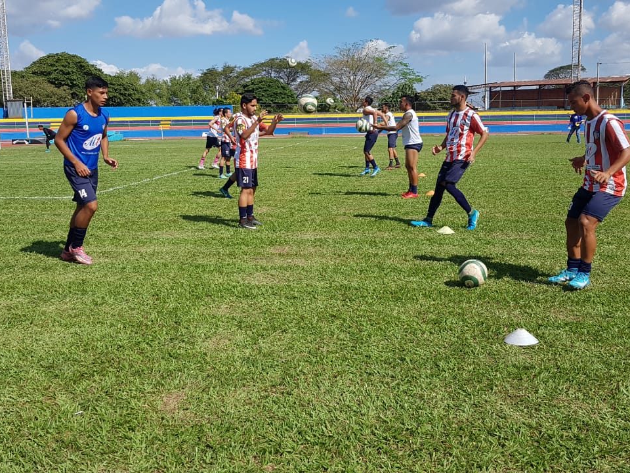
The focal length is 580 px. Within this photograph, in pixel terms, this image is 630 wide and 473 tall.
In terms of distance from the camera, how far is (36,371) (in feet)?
12.9

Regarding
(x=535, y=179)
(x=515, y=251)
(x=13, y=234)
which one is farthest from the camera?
(x=535, y=179)

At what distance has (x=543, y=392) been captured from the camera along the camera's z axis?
3.47 m

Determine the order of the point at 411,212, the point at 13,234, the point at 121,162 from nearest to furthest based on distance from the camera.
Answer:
the point at 13,234, the point at 411,212, the point at 121,162

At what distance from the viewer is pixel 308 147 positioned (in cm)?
3145

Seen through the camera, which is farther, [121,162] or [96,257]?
[121,162]

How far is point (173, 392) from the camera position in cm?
360

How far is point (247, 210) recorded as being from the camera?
9035 millimetres

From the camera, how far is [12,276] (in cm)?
634

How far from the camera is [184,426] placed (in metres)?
3.21

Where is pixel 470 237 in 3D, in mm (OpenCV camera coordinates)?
(2147, 14, 7998)

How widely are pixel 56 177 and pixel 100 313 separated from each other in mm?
12895

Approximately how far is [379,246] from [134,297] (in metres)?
3.28

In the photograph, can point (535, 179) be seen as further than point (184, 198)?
Yes

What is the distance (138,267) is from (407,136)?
656 cm

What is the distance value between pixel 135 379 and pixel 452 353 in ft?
7.03

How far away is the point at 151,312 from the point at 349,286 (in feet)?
6.18

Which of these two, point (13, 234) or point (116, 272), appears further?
point (13, 234)

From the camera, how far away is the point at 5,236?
28.0ft

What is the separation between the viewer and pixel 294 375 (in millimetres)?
3789

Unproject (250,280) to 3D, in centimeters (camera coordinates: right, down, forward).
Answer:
(-67, 45, 607)

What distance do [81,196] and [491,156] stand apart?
1863 centimetres

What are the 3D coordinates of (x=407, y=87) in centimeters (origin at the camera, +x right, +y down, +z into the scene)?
(1256, -2008, 7835)
